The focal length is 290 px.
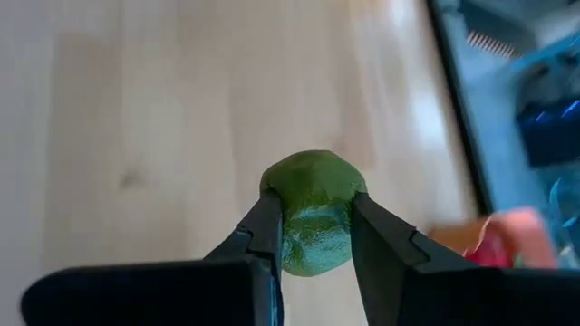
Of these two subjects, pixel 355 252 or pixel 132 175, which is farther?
pixel 132 175

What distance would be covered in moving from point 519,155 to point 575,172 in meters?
0.469

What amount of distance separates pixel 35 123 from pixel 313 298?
0.269m

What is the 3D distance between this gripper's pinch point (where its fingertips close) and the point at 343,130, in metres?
0.253

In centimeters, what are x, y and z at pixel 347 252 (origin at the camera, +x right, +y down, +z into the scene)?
(2.1, 3.2, 10.4)

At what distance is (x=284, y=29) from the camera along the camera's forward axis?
1.146 ft

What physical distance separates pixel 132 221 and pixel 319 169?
0.187 metres

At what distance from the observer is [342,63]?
14.92 inches

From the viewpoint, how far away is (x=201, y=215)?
0.251m

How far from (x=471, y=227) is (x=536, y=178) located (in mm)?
2525

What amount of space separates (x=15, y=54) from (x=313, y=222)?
0.880ft

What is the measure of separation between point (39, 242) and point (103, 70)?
0.142 metres

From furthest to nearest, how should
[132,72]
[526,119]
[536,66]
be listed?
[536,66]
[526,119]
[132,72]

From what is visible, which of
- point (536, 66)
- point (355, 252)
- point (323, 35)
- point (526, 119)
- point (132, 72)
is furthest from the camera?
point (536, 66)

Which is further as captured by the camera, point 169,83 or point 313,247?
point 169,83

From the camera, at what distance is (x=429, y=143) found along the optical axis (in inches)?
16.39

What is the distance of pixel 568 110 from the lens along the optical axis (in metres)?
2.156

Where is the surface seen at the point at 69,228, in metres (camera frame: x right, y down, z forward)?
(-0.157, 0.047, 0.207)

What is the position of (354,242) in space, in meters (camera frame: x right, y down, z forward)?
(0.021, 0.025, 0.094)

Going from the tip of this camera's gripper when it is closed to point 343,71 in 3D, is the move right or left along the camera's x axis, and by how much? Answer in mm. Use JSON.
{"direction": "right", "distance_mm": 58}

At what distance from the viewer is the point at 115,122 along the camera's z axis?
0.239 metres

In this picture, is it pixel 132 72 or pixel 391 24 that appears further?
pixel 391 24

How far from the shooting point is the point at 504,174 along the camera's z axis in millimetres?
2034

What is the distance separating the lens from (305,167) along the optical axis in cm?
10.2

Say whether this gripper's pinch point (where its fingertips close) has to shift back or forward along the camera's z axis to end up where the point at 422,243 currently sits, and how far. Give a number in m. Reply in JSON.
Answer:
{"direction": "back", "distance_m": 0.040}

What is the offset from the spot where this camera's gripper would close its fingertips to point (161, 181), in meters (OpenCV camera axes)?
(-0.117, -0.003, 0.134)

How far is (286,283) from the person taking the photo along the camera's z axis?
26.8 cm
